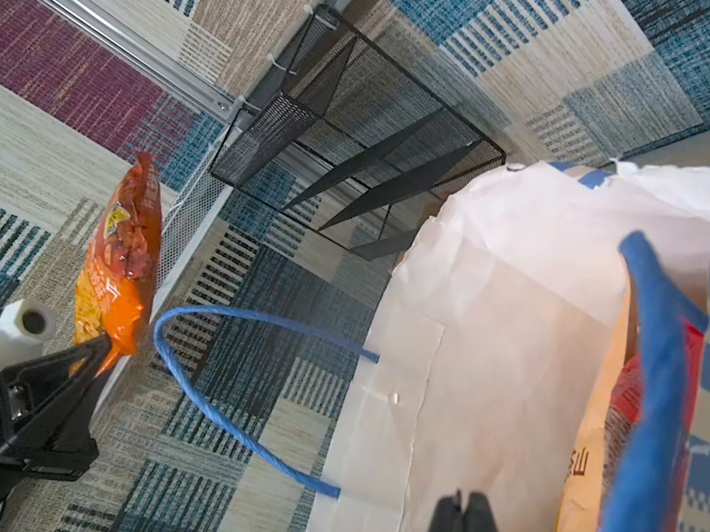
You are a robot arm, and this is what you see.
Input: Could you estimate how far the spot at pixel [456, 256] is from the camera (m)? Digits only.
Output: 0.324
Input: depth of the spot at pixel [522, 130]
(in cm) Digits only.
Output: 65.5
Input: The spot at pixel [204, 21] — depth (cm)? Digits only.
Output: 76.0
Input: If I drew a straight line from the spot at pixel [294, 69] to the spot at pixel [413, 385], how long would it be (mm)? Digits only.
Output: 483
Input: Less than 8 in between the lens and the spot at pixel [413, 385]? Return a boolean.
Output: False
